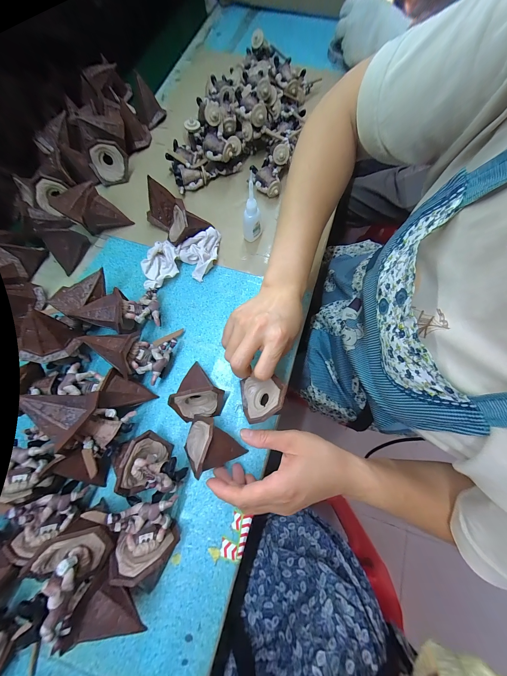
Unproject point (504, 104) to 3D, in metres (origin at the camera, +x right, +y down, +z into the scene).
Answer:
(0.175, -0.163, 0.157)

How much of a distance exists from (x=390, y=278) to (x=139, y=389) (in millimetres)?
316

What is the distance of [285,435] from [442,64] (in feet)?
1.112

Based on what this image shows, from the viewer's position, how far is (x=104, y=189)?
434 mm

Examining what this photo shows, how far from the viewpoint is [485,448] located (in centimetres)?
16.0

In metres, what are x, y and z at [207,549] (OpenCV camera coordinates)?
(-0.052, 0.242, 0.257)

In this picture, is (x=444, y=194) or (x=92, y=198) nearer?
(x=444, y=194)

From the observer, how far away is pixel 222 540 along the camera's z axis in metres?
0.259

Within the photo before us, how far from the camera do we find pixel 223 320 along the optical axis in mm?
339

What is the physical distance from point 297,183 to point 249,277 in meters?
0.140

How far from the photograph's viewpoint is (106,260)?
376mm

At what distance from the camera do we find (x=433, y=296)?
8.10 inches

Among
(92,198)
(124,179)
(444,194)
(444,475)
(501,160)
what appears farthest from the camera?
(124,179)

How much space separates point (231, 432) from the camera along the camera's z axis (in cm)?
29.1

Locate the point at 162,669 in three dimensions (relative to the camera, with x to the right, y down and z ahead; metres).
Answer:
(-0.093, 0.337, 0.229)

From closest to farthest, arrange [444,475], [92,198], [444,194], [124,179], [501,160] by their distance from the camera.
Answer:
[501,160], [444,194], [444,475], [92,198], [124,179]

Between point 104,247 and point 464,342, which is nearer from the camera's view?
point 464,342

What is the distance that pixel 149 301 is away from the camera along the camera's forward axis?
0.313 meters

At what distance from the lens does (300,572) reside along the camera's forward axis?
353 mm

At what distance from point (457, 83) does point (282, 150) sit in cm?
27.1

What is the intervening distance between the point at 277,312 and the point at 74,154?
481 millimetres

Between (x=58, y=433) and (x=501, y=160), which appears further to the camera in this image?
(x=58, y=433)

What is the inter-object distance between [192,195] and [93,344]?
312mm
